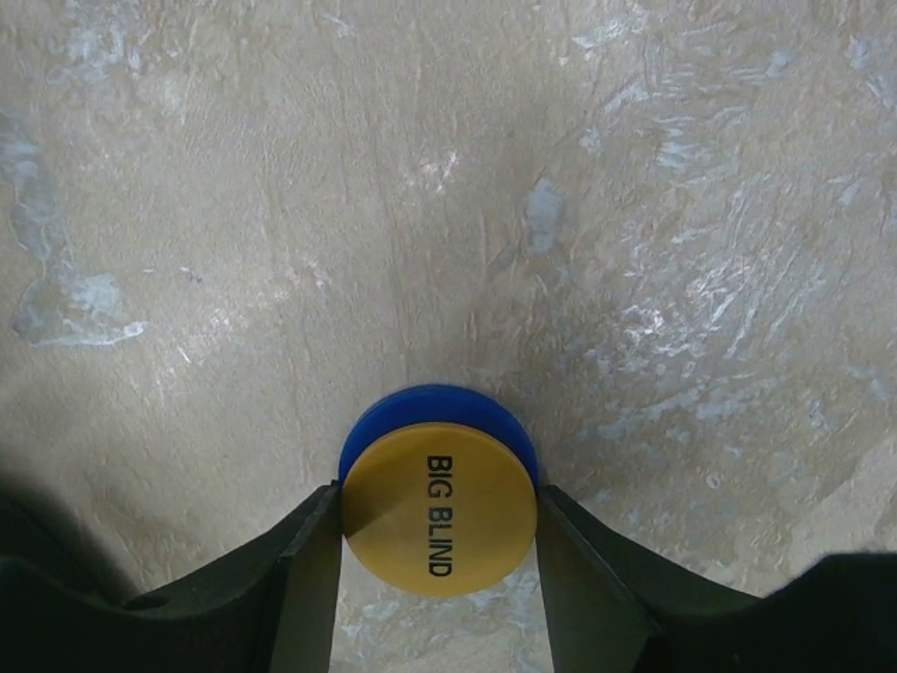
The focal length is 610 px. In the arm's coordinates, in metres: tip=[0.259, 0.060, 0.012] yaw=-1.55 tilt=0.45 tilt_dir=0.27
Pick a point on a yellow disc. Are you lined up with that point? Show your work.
Yellow disc: at (437, 491)
Spot straight below the gripper: (441, 494)
Offset right in the picture ≈ 0.000 m
Offset up in the picture ≈ 0.006 m
Picture right, in the arm's axes = (cos(yaw), sin(yaw)) = (cos(-1.55), sin(-1.55)) = (0.021, -1.000)
Picture up, in the arm's axes = (-sin(yaw), cos(yaw)) = (1.000, 0.021)
Move = offset right · picture right + offset up · picture up = 0.000 · (0.021, -1.000) + 0.006 · (1.000, 0.021) = (0.006, 0.000) m
Goal = tip + move = (0.259, 0.060) + (0.006, 0.000) = (0.265, 0.060) m
Length of the move = √(0.006² + 0.000²) = 0.006 m
Lined up (within 0.02 m)? 0.006 < 0.02, so yes
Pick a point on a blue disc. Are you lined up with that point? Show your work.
Blue disc: at (437, 403)
Spot straight below the gripper: (441, 494)
Offset right in the picture ≈ -0.001 m
Offset up in the picture ≈ 0.024 m
Picture right, in the arm's axes = (cos(yaw), sin(yaw)) = (cos(-1.55), sin(-1.55)) = (0.021, -1.000)
Picture up, in the arm's axes = (-sin(yaw), cos(yaw)) = (1.000, 0.021)
Move = offset right · picture right + offset up · picture up = -0.001 · (0.021, -1.000) + 0.024 · (1.000, 0.021) = (0.024, 0.002) m
Goal = tip + move = (0.259, 0.060) + (0.024, 0.002) = (0.283, 0.062) m
Length of the move = √(0.024² + 0.002²) = 0.024 m
Lined up (within 0.02 m)? 0.024 ≥ 0.02, so no
